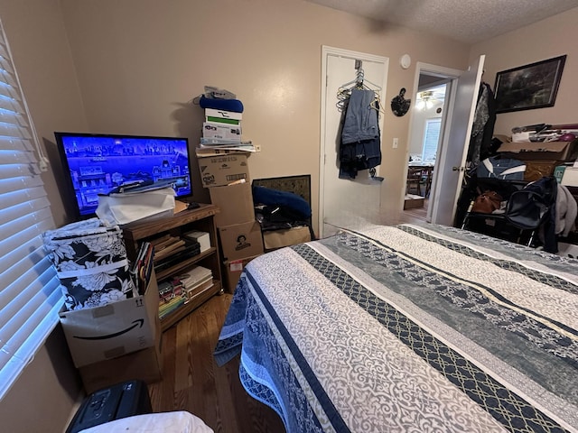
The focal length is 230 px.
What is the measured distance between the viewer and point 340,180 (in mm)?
2748

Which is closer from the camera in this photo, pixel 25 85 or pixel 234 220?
pixel 25 85

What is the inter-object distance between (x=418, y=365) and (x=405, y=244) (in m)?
0.74

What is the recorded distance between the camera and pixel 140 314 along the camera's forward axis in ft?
3.42

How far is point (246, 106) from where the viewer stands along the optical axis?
2.09m

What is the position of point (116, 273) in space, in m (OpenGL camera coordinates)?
(-0.74, -0.25, -0.99)

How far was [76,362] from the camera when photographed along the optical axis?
1.00m

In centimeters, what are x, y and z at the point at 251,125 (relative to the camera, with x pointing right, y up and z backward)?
(-35, 84, -215)

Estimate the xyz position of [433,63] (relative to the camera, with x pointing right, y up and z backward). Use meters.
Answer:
(1.76, 1.87, -2.83)

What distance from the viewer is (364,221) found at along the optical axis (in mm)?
2916

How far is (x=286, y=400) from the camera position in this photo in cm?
65

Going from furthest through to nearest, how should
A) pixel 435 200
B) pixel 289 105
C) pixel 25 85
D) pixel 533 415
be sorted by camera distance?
pixel 435 200 → pixel 289 105 → pixel 25 85 → pixel 533 415

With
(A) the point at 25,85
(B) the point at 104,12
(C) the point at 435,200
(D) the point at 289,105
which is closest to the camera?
(A) the point at 25,85

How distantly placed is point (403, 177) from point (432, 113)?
4260 millimetres

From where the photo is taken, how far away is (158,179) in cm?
159

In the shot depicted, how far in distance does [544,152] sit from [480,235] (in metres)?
1.94

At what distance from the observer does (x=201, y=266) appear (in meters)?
1.89

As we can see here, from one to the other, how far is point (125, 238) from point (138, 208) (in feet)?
0.56

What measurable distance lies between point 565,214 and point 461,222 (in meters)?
0.89

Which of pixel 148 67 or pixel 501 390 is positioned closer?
pixel 501 390

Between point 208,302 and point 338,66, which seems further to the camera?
point 338,66

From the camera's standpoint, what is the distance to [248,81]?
2.06m

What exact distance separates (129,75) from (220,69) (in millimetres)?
670
